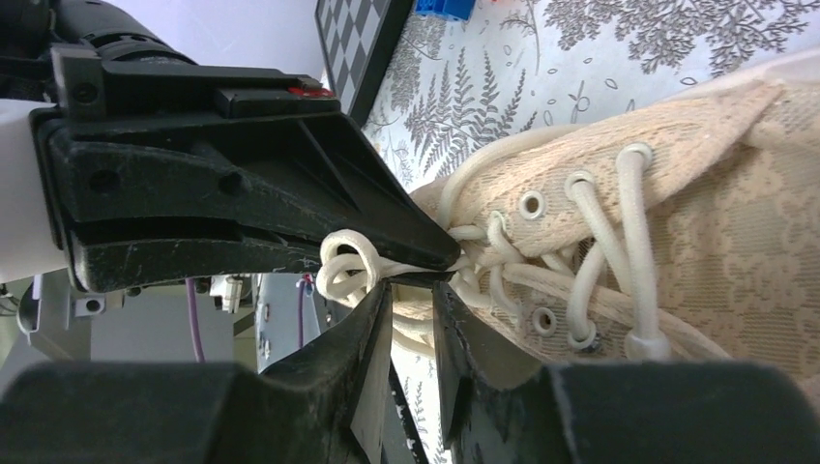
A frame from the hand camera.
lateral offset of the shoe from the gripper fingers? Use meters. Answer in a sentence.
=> In the left-right direction, the shoe is displaced from the claw by 0.052 m to the right.
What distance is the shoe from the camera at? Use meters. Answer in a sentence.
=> The shoe appears at a camera distance of 0.097 m.
